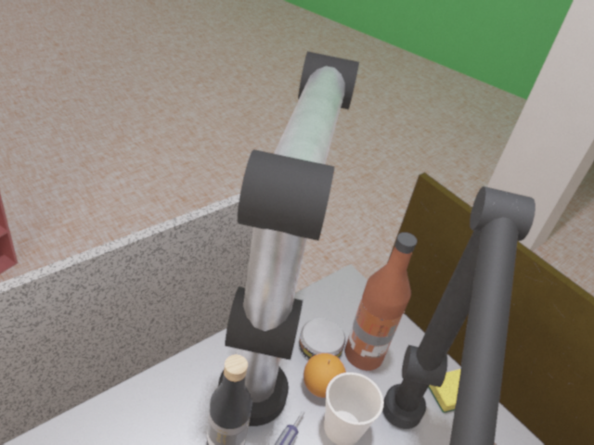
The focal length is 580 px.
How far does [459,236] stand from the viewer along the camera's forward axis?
1.21m

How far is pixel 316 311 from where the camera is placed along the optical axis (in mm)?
1150

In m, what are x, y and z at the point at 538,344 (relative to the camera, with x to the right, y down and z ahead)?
(0.479, 0.242, 1.141)

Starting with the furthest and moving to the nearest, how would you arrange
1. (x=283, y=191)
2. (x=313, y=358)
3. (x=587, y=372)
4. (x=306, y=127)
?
(x=587, y=372)
(x=313, y=358)
(x=306, y=127)
(x=283, y=191)

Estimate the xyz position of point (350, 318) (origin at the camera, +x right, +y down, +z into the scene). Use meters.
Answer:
(0.106, 0.191, 1.148)

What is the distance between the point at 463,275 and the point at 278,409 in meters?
0.39

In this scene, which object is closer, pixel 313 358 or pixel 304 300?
pixel 313 358

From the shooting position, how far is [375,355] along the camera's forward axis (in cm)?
103.0

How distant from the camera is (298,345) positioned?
1082 millimetres

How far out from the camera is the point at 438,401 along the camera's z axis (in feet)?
3.37

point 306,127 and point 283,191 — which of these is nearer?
point 283,191

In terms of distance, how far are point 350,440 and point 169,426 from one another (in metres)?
0.29

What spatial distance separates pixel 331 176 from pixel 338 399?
46.8cm

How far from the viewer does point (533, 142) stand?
2315 mm

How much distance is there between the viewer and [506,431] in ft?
3.31

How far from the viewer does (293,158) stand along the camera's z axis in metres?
0.68

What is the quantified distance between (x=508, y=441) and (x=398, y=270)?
37.4 centimetres

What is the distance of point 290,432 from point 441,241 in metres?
0.55

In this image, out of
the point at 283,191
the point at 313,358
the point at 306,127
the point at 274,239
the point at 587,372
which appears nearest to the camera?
the point at 283,191

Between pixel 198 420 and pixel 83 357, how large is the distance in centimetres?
32.6

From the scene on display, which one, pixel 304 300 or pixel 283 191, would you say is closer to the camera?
pixel 283 191

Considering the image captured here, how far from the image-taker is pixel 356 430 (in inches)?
35.17

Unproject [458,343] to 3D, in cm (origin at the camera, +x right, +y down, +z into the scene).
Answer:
(37.0, 27.7, 131.7)
